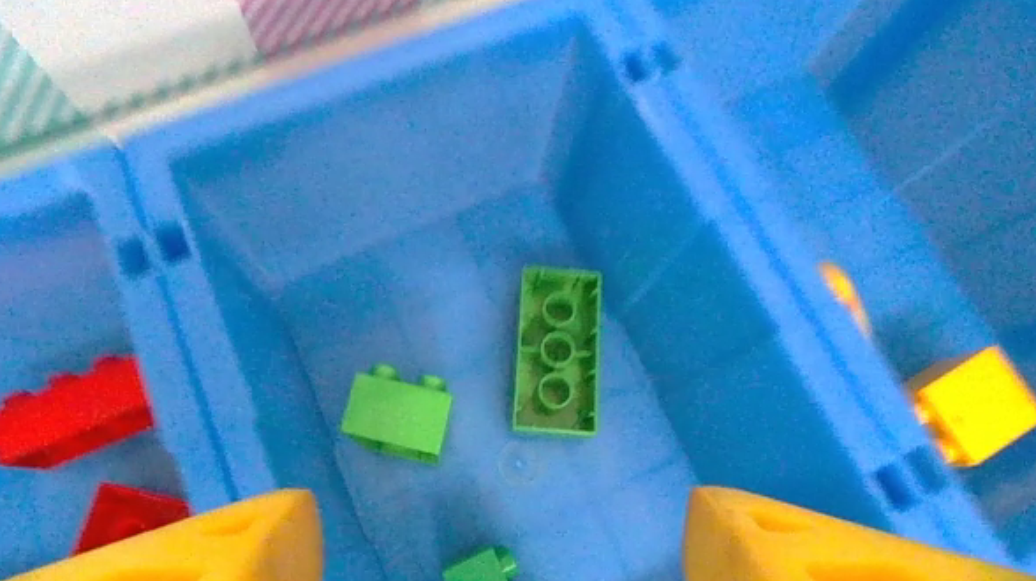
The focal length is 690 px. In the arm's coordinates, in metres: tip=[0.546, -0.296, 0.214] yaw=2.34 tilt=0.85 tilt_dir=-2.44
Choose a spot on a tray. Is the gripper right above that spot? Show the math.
Tray: at (601, 87)
Where the gripper would land: (460, 541)
Offset right in the picture ≈ 0.040 m
Offset up in the picture ≈ 0.134 m
Picture right, in the arm's axes = (cos(yaw), sin(yaw)) = (cos(2.34), sin(2.34)) = (-0.696, 0.718)
Picture up, in the arm's axes = (-sin(yaw), cos(yaw)) = (-0.718, -0.696)
Move = offset right × picture right + offset up × picture up = 0.040 × (-0.696, 0.718) + 0.134 × (-0.718, -0.696) = (-0.124, -0.065) m
New position = tip + move = (0.546, -0.296) + (-0.124, -0.065) = (0.422, -0.361) m
Distance to move = √((-0.124)² + (-0.065)²) = 0.140 m
Lined up (within 0.02 m)? 0.140 ≥ 0.02, so no
